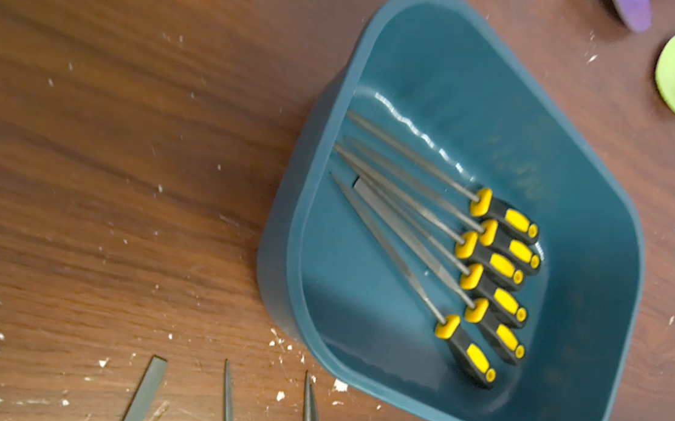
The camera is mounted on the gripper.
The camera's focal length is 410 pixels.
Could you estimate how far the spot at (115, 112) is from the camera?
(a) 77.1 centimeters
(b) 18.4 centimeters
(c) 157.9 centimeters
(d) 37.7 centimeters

(b)

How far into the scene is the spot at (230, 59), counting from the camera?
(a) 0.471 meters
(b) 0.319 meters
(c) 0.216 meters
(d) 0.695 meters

(c)

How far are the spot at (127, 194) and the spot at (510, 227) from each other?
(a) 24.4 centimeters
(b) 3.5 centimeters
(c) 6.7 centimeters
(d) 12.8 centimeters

(a)

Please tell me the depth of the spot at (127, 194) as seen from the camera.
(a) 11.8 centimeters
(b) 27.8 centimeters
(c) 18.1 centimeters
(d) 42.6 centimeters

(c)

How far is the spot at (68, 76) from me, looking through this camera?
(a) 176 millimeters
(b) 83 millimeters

(a)

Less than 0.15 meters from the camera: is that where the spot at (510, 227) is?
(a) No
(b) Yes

(a)

